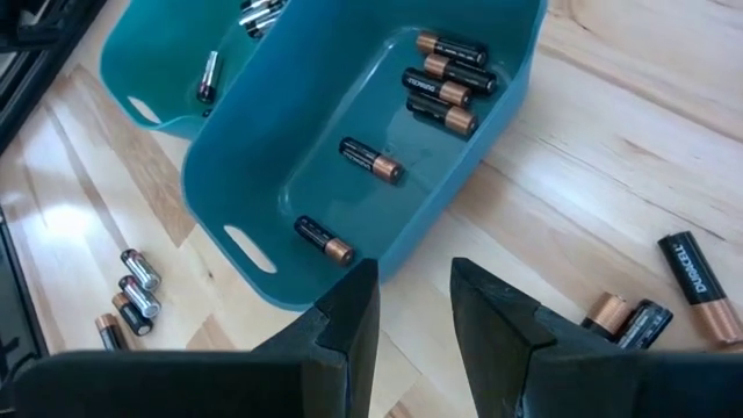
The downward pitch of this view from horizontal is 60 deg.
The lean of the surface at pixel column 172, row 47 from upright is 7 deg.
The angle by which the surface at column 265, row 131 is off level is 83 deg.
